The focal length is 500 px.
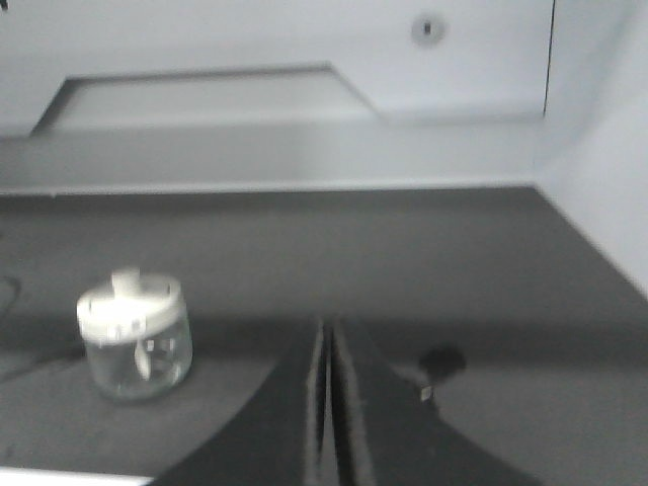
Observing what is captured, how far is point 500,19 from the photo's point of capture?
2.778 feet

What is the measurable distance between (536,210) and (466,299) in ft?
1.105

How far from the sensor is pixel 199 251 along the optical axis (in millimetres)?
733

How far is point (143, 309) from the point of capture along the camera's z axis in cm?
39.9

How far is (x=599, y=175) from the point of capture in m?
0.679

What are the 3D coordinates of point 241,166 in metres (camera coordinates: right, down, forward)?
(-0.167, -0.123, 1.029)

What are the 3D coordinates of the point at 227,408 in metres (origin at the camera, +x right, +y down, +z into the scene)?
(-0.078, 0.149, 0.409)

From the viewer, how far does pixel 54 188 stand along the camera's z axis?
1110 millimetres

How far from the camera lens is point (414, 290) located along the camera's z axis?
585 mm

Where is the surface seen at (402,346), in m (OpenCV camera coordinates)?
(0.076, 0.115, 0.476)

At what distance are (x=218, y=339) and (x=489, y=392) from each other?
260 millimetres

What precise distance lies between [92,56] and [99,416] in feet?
2.535

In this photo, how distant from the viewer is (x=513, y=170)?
37.77 inches

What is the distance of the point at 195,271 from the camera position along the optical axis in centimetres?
66.8

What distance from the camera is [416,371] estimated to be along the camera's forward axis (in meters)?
0.439

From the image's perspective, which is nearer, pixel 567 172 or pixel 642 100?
pixel 642 100

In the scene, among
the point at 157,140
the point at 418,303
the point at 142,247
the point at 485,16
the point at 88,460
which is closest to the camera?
the point at 88,460

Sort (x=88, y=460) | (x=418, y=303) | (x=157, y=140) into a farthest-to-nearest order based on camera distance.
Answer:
(x=157, y=140) → (x=418, y=303) → (x=88, y=460)

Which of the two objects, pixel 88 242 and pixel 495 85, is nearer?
pixel 88 242

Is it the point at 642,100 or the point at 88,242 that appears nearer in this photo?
the point at 642,100

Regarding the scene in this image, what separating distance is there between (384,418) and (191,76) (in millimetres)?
985

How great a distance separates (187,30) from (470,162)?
581 millimetres

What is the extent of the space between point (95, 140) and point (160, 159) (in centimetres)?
14.0
